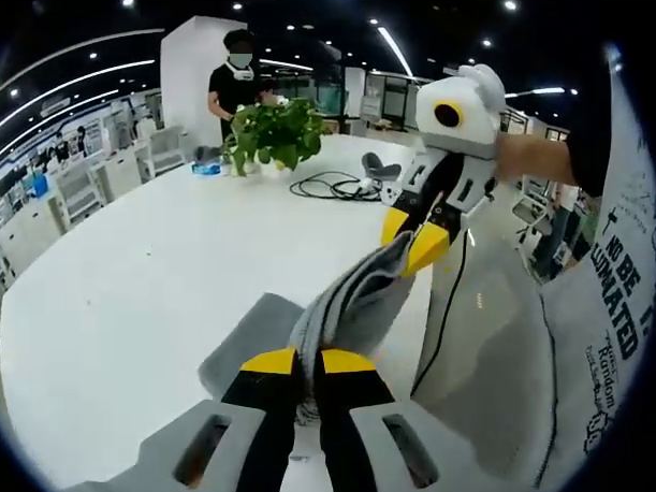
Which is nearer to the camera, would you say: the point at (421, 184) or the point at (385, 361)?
The point at (421, 184)
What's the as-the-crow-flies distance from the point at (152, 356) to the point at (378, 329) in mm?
336 mm
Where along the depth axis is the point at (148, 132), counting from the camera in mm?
2033 mm
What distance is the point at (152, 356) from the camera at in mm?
243 mm
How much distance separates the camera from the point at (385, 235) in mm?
185 mm
